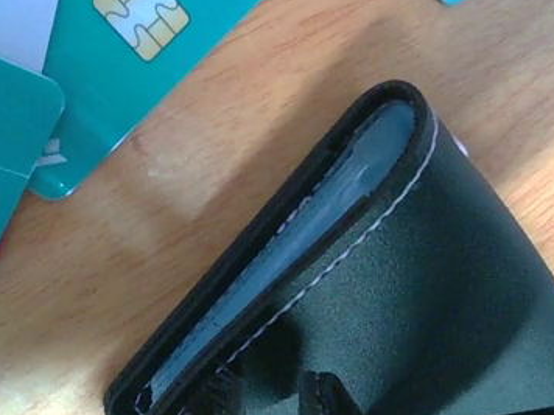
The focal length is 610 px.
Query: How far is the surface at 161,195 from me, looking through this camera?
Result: I'd estimate 0.090 m.
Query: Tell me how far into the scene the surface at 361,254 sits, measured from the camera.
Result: 0.094 m.
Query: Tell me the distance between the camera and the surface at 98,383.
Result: Roughly 0.100 m from the viewpoint.
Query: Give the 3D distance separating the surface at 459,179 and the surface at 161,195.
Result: Somewhere around 0.048 m.
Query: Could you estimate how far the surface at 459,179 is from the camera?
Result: Around 0.100 m.
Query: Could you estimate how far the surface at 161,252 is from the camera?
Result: It's about 0.095 m away.
